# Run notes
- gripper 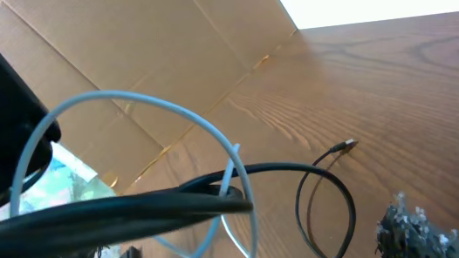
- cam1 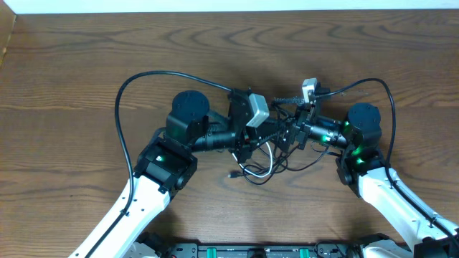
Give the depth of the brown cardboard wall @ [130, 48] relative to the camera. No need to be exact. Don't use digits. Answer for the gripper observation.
eighty-three centimetres

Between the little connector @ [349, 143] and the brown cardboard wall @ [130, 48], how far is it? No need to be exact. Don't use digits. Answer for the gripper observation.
sixty-seven centimetres

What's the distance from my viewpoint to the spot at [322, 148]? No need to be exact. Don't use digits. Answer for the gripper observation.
forty-six centimetres

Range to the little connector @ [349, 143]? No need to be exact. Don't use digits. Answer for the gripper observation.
forty-two centimetres

